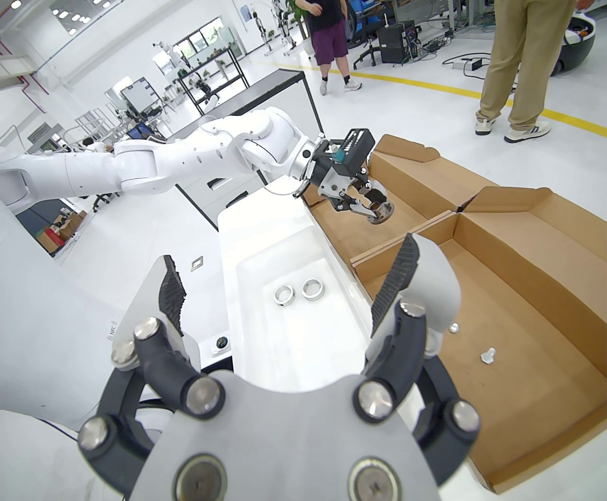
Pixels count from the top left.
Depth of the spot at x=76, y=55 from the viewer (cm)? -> approx. 424 cm
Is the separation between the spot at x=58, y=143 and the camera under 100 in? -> nope
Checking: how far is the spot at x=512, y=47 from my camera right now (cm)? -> approx. 112 cm
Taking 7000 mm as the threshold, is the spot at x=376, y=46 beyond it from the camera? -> nope
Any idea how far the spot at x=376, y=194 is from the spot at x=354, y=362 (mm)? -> approx. 295 mm
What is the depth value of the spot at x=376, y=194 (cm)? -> approx. 42 cm
